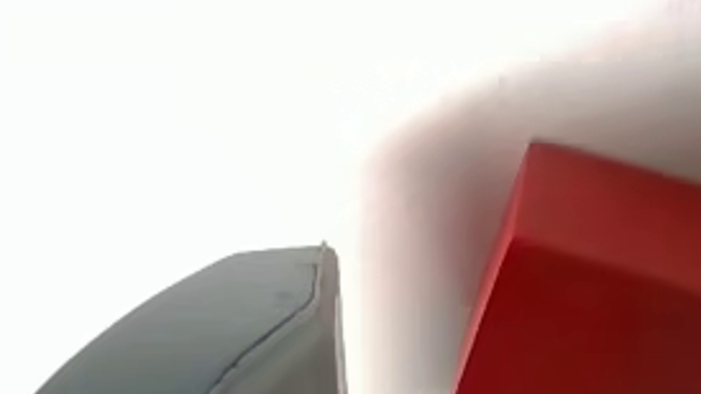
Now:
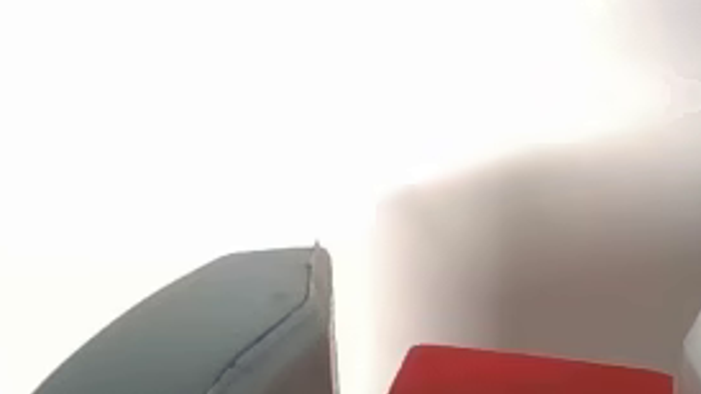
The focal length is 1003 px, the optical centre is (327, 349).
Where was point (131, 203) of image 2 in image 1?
out of view
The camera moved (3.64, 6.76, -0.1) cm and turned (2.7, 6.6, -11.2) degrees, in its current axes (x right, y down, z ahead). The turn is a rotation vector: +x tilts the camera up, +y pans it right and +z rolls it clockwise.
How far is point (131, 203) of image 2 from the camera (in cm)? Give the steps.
In image 1: out of view, so can't triangulate
Estimated depth ≈ 22.2 cm
